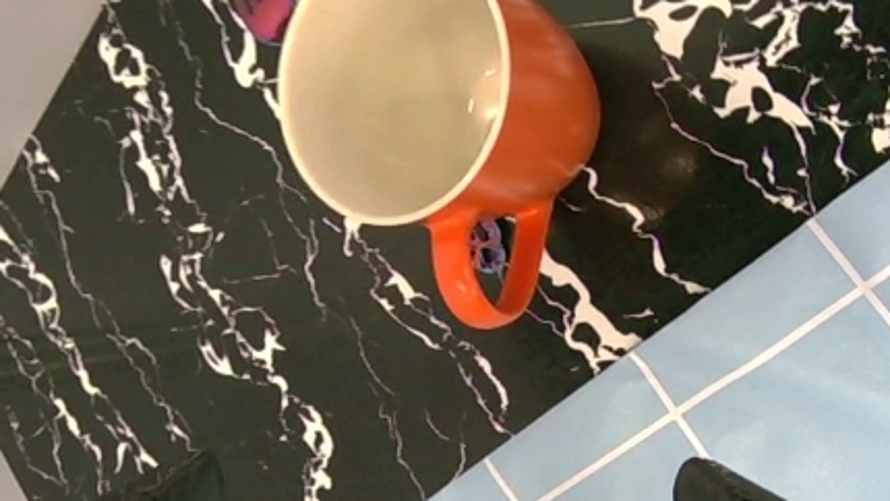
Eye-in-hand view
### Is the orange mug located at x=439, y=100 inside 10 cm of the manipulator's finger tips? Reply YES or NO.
NO

